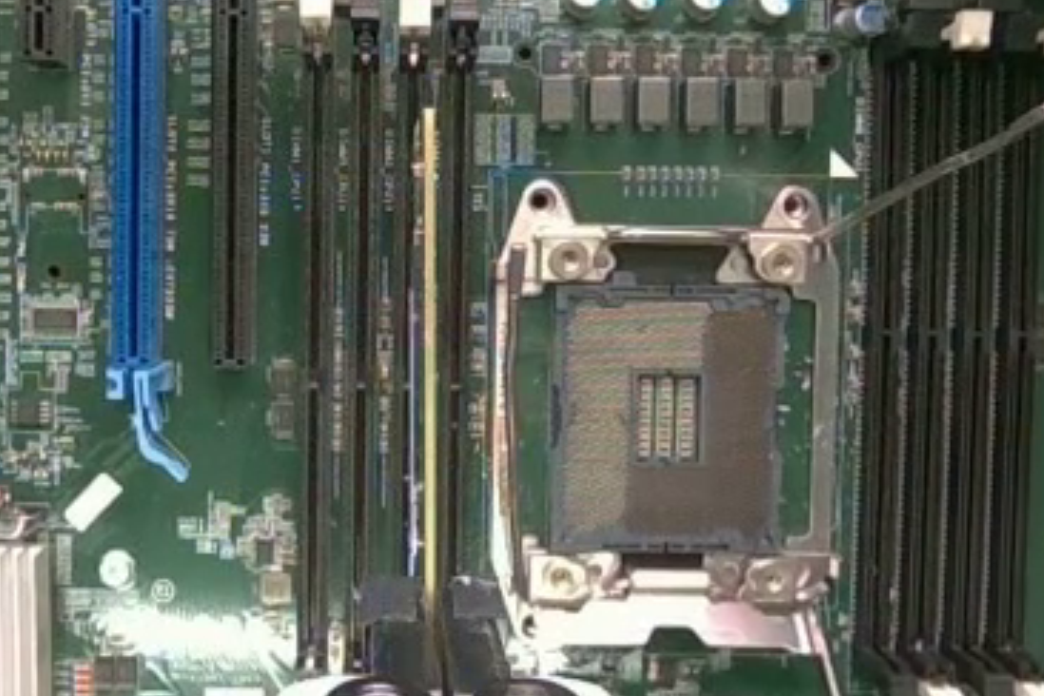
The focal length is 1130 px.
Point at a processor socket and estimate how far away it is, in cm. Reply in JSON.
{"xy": [668, 400], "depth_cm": 24.8}
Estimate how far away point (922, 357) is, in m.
0.245
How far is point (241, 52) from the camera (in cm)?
23.7
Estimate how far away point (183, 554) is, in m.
0.249
